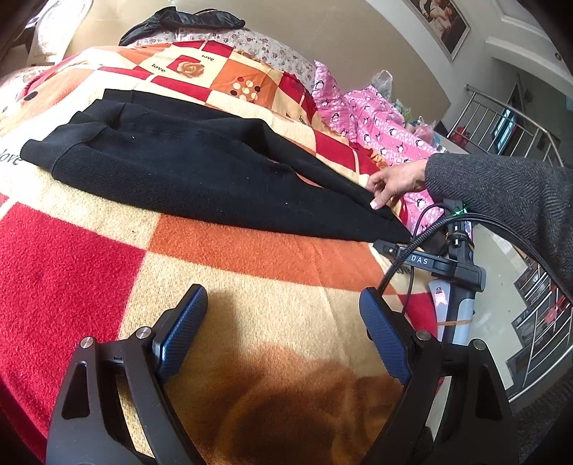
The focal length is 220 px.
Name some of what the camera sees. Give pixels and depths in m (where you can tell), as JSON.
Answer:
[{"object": "metal railing", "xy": [518, 112]}, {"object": "pink penguin-print quilt", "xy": [376, 121], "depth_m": 1.136}, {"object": "black garment", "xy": [186, 21]}]

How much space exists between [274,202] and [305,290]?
9.2 cm

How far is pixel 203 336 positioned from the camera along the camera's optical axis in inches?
3.94

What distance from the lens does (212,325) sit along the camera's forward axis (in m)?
0.108

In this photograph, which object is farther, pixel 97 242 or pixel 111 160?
pixel 111 160

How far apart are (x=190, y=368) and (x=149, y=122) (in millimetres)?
245

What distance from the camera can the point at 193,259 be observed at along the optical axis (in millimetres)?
135

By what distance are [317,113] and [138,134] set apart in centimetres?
103.6

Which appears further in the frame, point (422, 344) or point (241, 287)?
point (241, 287)

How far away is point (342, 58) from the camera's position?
3.700 ft

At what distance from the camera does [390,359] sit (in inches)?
2.73

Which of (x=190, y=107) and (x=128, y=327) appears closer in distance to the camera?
(x=128, y=327)

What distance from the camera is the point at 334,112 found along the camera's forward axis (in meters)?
1.068

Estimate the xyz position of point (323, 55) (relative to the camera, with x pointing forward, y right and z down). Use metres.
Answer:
(1.088, 0.265, -1.183)

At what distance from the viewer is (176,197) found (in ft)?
0.508

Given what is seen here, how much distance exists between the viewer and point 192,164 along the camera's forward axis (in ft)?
0.610

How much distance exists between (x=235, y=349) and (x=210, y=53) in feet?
3.356

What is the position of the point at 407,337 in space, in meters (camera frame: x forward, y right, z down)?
(0.068, 0.048, 0.040)
